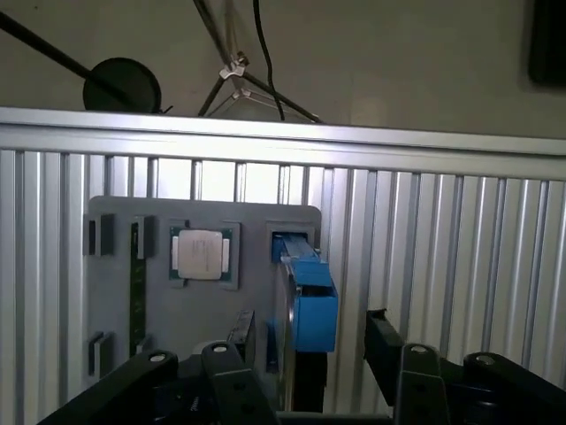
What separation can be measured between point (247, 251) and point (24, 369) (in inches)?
9.25

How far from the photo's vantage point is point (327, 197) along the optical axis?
319 millimetres

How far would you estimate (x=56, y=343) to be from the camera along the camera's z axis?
319mm

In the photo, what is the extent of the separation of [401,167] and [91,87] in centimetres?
109.6

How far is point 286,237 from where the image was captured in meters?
0.284

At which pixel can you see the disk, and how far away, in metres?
(304,305), 0.159 metres

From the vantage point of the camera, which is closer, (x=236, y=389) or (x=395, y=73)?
(x=236, y=389)

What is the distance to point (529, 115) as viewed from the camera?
1140mm

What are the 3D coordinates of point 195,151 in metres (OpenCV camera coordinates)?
(-0.078, -0.059, 0.313)

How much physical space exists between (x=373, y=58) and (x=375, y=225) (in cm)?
98.7

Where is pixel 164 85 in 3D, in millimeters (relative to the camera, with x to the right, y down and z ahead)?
(-385, -428, 1132)

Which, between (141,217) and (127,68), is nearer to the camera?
(141,217)

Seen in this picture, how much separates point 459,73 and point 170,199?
1.161 metres

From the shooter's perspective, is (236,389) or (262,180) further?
(262,180)

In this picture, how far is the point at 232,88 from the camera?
1041 millimetres

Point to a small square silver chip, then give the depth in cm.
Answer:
(202, 254), 30.0 cm

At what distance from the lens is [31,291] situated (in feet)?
1.041

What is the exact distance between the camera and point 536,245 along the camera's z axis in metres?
0.323

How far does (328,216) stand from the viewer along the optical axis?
0.319m
